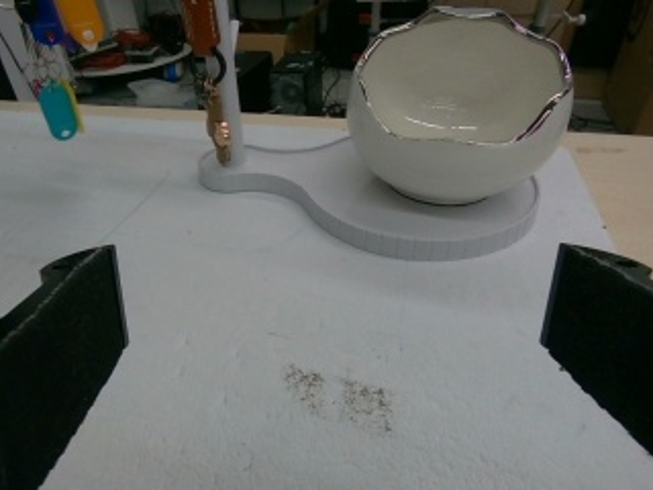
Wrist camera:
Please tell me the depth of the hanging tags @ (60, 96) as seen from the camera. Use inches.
I'd estimate 12 inches.
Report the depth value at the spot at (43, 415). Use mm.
I'd say 62 millimetres.
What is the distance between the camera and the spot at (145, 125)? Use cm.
Roughly 46 centimetres from the viewpoint.
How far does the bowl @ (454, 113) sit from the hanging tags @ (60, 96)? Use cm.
28 centimetres
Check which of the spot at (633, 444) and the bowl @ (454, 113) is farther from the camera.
The bowl @ (454, 113) is farther.
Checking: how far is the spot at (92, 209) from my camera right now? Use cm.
About 32 centimetres from the camera.
